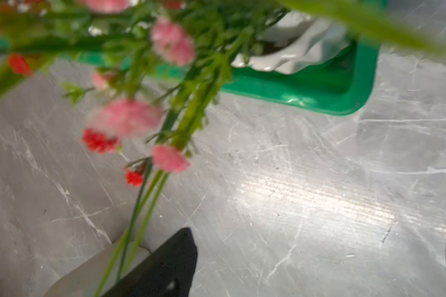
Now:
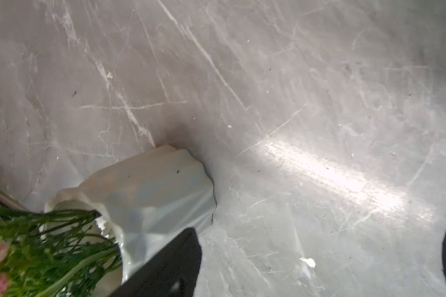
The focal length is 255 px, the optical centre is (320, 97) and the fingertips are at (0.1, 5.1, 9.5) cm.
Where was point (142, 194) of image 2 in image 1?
[88, 294]
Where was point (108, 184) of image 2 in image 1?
[59, 294]
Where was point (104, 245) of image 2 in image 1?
out of view
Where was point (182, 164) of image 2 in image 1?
[131, 255]
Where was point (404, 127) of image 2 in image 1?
[280, 193]
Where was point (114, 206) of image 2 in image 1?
out of view
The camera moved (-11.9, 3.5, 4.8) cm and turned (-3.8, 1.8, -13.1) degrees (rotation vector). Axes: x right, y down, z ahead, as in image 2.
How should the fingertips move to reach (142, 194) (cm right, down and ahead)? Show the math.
Same point in image 1: (88, 294)
Lens distortion: small
Without the rotation = (88, 294) rotated by (3.8, -1.8, 13.1) degrees = (46, 217)
Disparity in x = 46 - 142 = -96 px
Pixels from centre = 46 - 320 = -274 px
Depth = (focal length · move right - pixels from centre · move ahead) / disparity = (255 · (-11.9) - (-274) · 4.8) / (-96) = (-3034.5 - (-1315.2)) / (-96) = -1719.3 / (-96) = 17.9 cm
Right of the camera ≈ -12.6 cm
Down from the camera ≈ 6.3 cm
Offset = (right, down, depth) - fingertips = (-12.6, 6.3, 17.9) - (0.1, 5.1, 9.5) = (-12.7, 1.2, 8.4) cm
Would closing now pinch that exact spot? no
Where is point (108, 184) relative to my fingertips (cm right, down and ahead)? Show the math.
Same point in image 1: (59, 294)
Lens distortion: small
Without the rotation = (59, 294) rotated by (3.8, -1.8, 13.1) degrees = (17, 211)
Disparity in x = 17 - 108 = -91 px
Pixels from centre = 17 - 320 = -303 px
Depth = (focal length · move right - pixels from centre · move ahead) / disparity = (255 · (-11.9) - (-303) · 4.8) / (-91) = (-3034.5 - (-1454.4)) / (-91) = -1580.1 / (-91) = 17.4 cm
Right of the camera ≈ -14.5 cm
Down from the camera ≈ 5.6 cm
Offset = (right, down, depth) - fingertips = (-14.5, 5.6, 17.4) - (0.1, 5.1, 9.5) = (-14.6, 0.5, 7.9) cm
Would closing now pinch that exact spot? no
